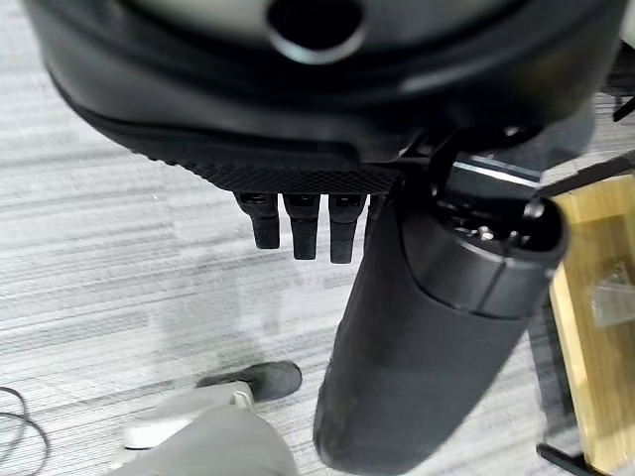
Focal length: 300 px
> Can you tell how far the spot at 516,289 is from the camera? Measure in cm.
6.2
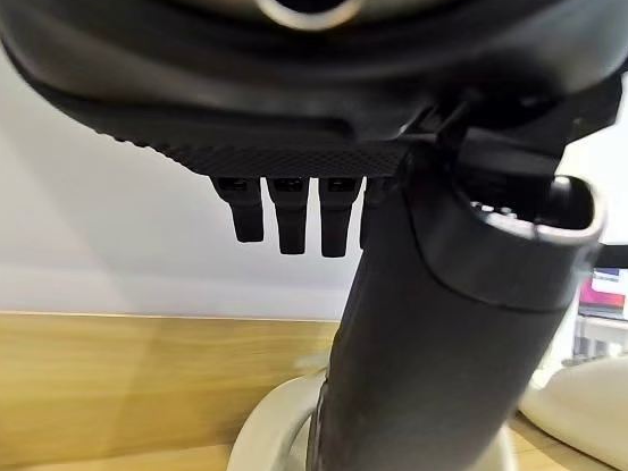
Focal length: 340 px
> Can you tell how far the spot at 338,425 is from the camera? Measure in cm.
8.9
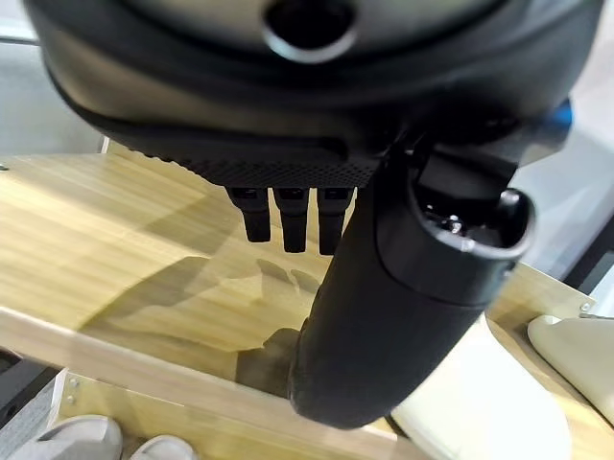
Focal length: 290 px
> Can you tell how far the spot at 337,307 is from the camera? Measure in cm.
8.0
